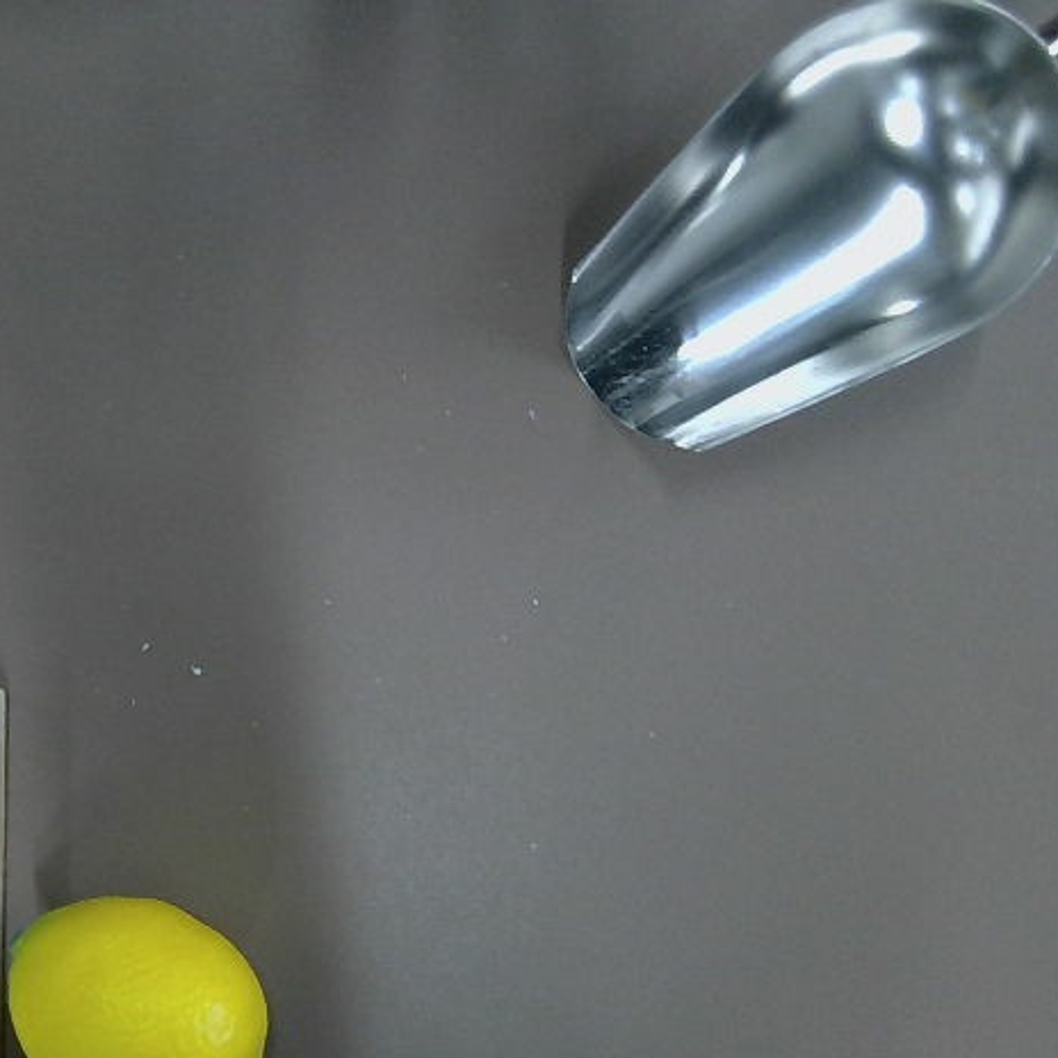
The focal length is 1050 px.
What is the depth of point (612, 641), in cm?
35.8
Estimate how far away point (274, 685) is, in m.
0.365
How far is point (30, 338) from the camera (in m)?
0.352
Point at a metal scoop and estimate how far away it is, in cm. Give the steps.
Position in the image: (833, 220)
Opposite edges: (744, 88), (973, 330)
Apparent size = √((973 − 744)² + (330 − 88)²) = 333 px
Real size ≈ 9.8 cm
Depth = focal length × real size ÷ apparent size = 1050 × 9.8 ÷ 333 = 30.9 cm
